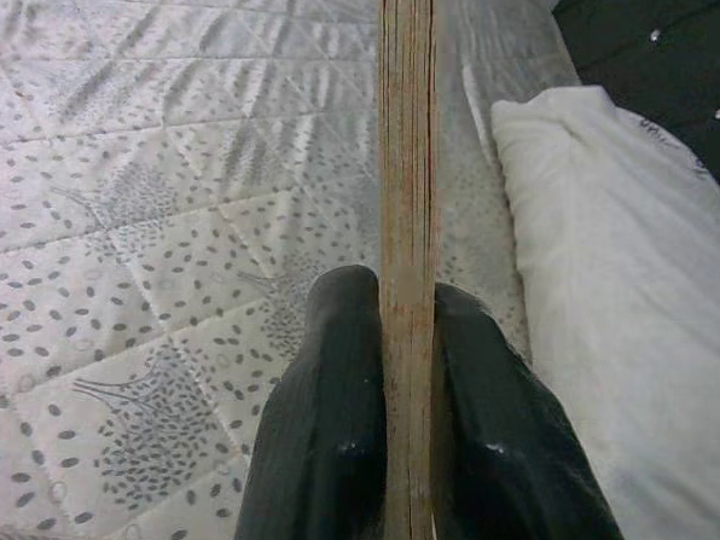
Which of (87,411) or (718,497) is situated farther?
(718,497)

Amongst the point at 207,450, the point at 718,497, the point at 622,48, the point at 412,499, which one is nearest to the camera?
the point at 412,499

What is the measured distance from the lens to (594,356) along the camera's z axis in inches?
16.31

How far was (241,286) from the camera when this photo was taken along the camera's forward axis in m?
0.403

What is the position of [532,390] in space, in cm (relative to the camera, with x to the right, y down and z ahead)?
(2.3, 1.6, 6.4)

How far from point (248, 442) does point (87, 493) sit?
0.098 metres

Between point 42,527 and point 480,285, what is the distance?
1.459ft

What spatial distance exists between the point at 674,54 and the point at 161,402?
38.85 inches

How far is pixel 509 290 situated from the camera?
22.74 inches

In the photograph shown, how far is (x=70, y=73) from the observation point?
1.455 feet

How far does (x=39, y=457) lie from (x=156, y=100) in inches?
13.12

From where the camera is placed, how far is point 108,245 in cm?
37.1

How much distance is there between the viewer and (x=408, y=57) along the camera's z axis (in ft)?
0.244

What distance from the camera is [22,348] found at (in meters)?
0.308

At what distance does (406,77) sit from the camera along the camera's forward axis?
2.96 inches

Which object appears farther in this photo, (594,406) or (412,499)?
(594,406)

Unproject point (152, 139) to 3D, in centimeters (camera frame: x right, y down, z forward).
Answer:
(-19.0, -12.0, 44.5)

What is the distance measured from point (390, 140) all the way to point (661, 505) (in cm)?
40.9

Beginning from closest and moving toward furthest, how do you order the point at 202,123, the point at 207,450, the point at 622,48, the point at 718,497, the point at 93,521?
the point at 93,521
the point at 207,450
the point at 718,497
the point at 202,123
the point at 622,48

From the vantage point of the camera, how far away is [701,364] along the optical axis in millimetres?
398

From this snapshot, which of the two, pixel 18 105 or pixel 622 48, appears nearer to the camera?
pixel 18 105

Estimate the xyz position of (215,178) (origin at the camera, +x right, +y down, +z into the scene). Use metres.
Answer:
(-0.135, -0.086, 0.454)

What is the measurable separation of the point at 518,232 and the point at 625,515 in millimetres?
314
